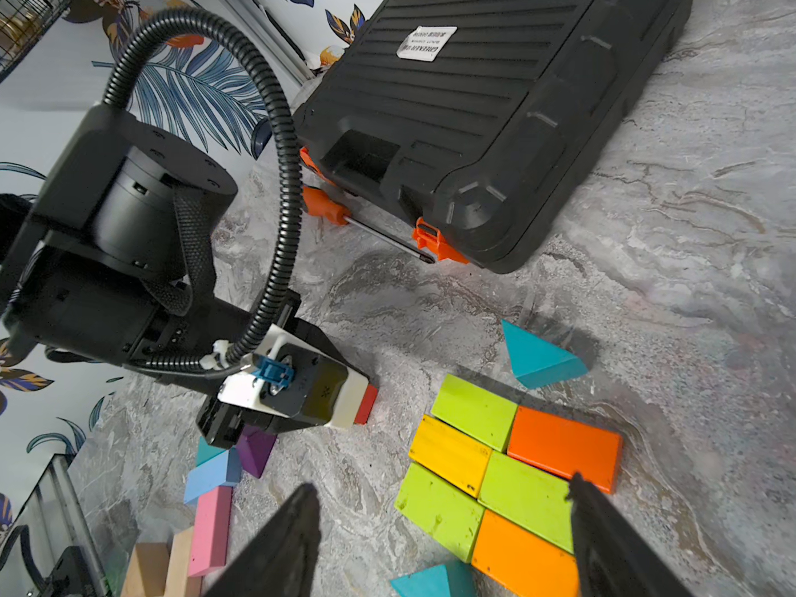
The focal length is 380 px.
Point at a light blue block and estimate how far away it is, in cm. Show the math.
Pixel: (542, 364)
Edge pixels: (525, 386), (547, 341)
Size in pixels = √((547 − 525)² + (386 − 341)²) = 50 px
Real size ≈ 3.1 cm
Depth = focal length × real size / size in pixels = 380 × 3.1 / 50 = 23.6 cm
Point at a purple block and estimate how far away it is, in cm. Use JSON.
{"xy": [256, 445], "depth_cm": 34.9}
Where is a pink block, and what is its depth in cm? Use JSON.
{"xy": [214, 502], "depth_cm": 34.6}
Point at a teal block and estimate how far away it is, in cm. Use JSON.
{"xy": [439, 590], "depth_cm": 21.0}
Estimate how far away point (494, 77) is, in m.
0.300
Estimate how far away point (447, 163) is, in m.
0.281
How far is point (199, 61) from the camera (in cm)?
65.3
